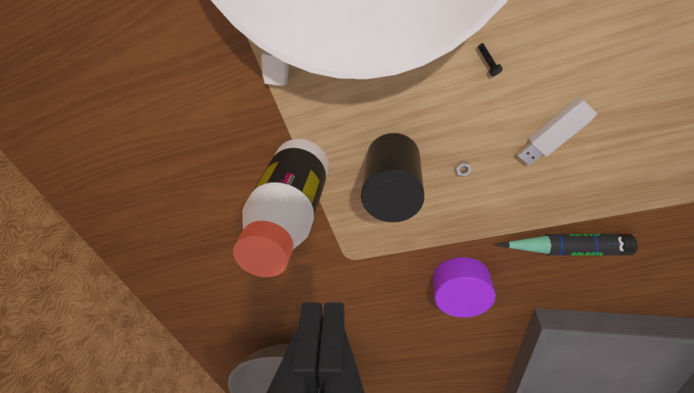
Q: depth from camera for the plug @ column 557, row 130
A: 9.5 inches
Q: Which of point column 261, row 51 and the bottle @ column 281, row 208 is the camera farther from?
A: point column 261, row 51
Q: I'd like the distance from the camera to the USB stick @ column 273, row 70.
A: 9.4 inches
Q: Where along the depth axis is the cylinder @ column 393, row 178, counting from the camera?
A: 8.7 inches
